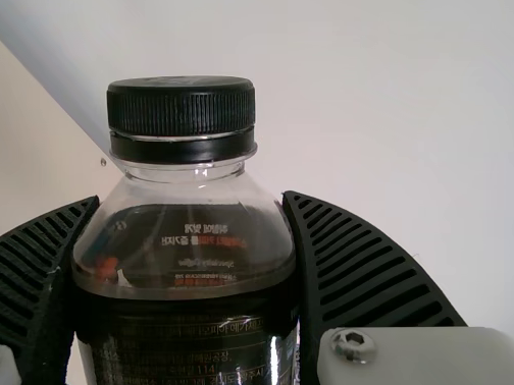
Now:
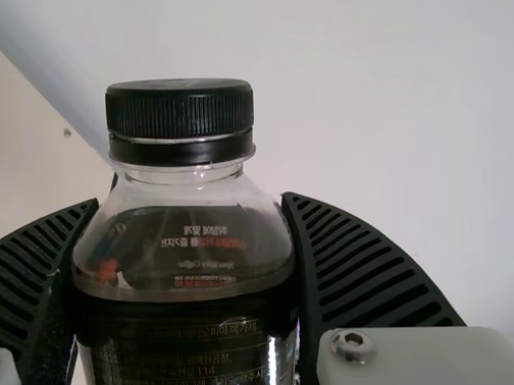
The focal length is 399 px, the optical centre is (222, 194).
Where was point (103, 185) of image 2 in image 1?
hidden
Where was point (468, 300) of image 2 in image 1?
[490, 323]
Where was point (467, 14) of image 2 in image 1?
[461, 54]
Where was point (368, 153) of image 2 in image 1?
[379, 181]
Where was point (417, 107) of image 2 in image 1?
[422, 138]
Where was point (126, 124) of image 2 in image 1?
on the gripper
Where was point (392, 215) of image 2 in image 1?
[405, 239]
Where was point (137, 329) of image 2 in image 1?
on the gripper
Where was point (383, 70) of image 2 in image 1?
[388, 106]
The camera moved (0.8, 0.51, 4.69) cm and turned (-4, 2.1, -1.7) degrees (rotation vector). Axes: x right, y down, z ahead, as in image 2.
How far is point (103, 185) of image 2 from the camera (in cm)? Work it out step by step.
In image 1: hidden, so can't triangulate
Depth ≈ 74.7 cm
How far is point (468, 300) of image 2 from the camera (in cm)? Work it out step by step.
In image 1: (490, 323)
Lens distortion: small
Corrected for the turn = (490, 323) rotated by (4, -2.1, 1.7) degrees = (461, 298)
Shift in x = 461 - 468 = -7 px, too small to triangulate
Depth ≈ 103.5 cm
